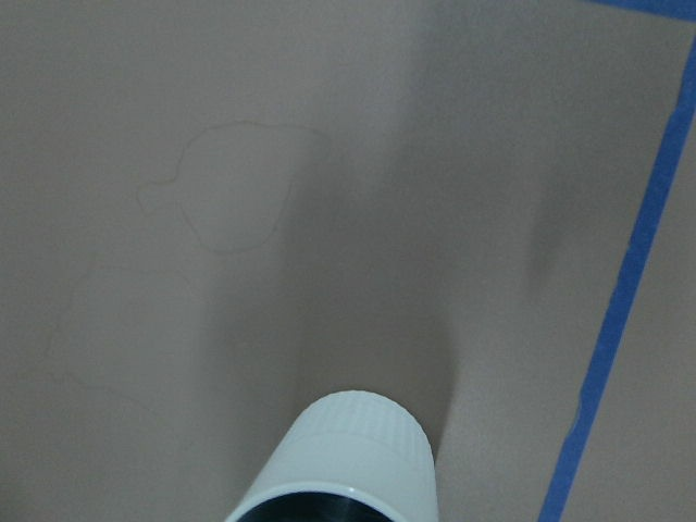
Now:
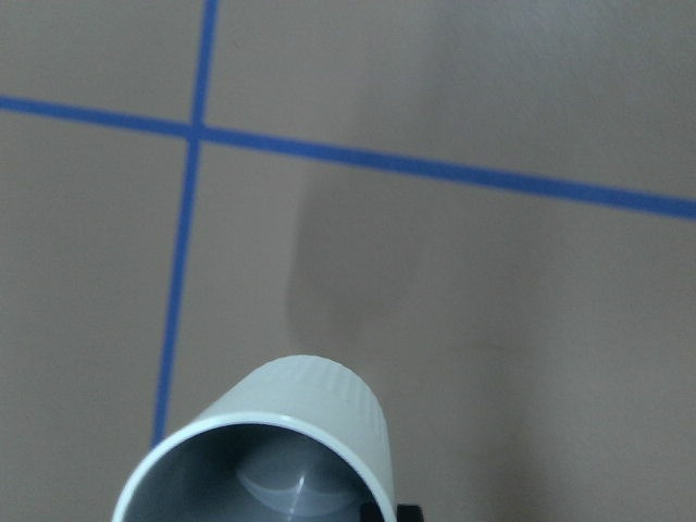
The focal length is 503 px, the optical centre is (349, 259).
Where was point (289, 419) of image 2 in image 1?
moved
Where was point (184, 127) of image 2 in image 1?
out of view
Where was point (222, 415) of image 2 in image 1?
moved
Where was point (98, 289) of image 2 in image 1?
out of view
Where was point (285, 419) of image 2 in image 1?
moved
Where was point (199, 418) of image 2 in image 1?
moved
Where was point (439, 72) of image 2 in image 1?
out of view
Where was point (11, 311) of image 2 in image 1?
out of view
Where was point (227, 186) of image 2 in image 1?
out of view
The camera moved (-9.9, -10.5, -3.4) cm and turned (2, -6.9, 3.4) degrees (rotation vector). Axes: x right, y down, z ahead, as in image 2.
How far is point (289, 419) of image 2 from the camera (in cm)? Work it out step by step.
Same point in image 1: it moved, so can't triangulate
Estimated depth ~ 12.9 cm
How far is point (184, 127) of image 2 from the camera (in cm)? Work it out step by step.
Same point in image 1: out of view, so can't triangulate
Estimated depth ~ 33.4 cm
